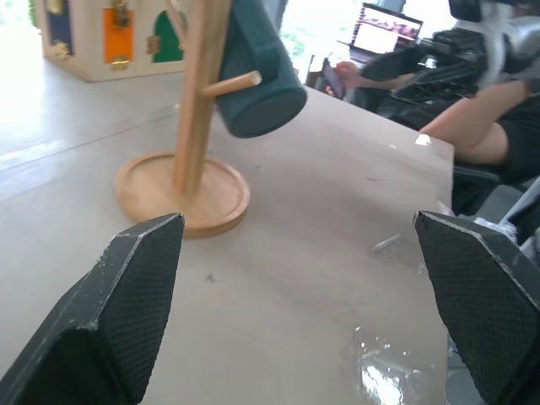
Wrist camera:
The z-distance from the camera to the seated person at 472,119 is 74.1 centimeters.
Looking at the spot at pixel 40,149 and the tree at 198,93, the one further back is the spot at pixel 40,149.
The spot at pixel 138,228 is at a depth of 8.0 centimeters.
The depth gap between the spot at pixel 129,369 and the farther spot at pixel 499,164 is 73.4 centimeters.
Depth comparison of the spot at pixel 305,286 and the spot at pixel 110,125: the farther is the spot at pixel 110,125.
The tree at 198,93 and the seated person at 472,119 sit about 71.4 centimeters from each other.
